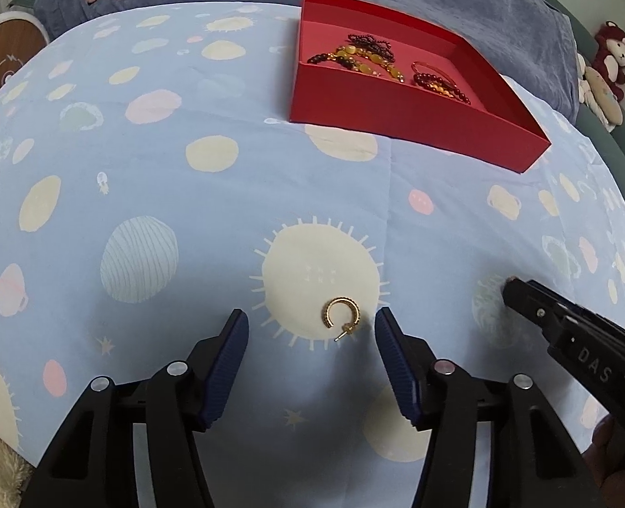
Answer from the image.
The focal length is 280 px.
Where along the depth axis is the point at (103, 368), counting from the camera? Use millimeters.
Around 98 millimetres.
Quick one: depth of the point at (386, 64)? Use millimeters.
246 millimetres.
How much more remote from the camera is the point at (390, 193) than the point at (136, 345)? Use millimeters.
It's 63 millimetres farther away.
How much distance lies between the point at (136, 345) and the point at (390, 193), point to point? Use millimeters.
Straight line: 167 millimetres.
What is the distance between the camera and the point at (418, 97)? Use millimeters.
The camera is 158 millimetres from the point at (418, 97).
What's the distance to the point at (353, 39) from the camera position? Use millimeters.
Depth: 256 millimetres.
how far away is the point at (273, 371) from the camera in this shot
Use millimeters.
116 millimetres.
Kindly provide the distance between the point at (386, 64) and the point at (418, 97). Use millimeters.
About 133 millimetres apart.
